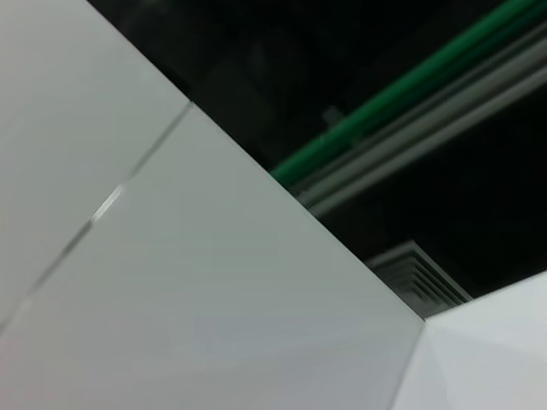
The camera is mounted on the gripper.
1. Next, the distance between pixel (x=406, y=404) and pixel (x=369, y=227). (in centimeters)
228.9 centimeters.
2. How much distance separates the camera from pixel (x=284, y=313)? (in centimeters)
87.9 centimeters.
3. quick q: pixel (x=239, y=56) farther from cam than pixel (x=406, y=404)?
Yes.
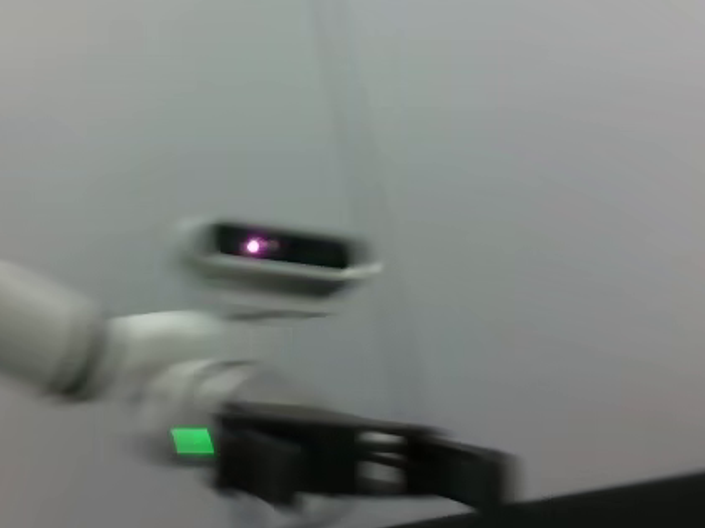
4. Next, the distance between pixel (x=256, y=194) and pixel (x=274, y=345). (in centimeters)
12.1 centimeters.
5. How much distance separates the camera from pixel (x=274, y=345)? (in centimeters)
80.9 centimeters.
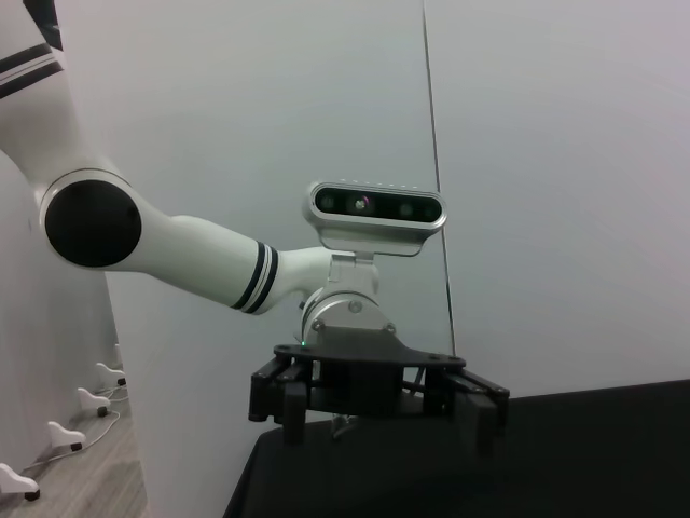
6. Next, the distance between pixel (x=23, y=502) and pixel (x=415, y=308). (in centimeters)
196.2 centimeters.
7. How much distance separates the camera from pixel (x=450, y=496)? (in centimeters)
62.8 centimeters.
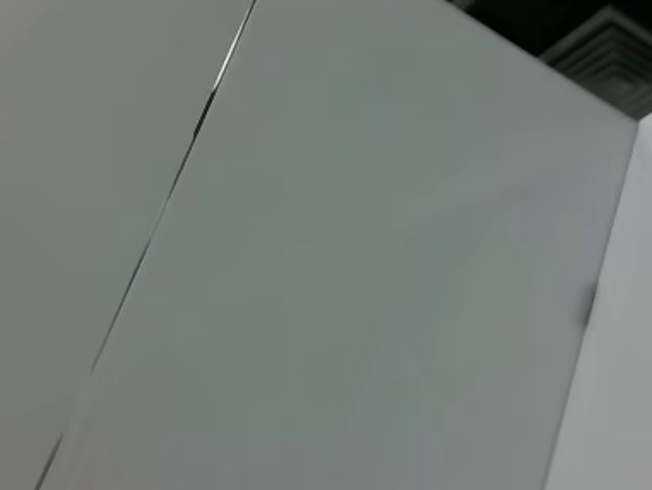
8. Next, the distance between pixel (x=278, y=346) and pixel (x=637, y=244). (in centimeters)
36.9 centimeters.
9. How much distance separates the camera from pixel (x=190, y=475)? (in centimeters)
74.6 centimeters.
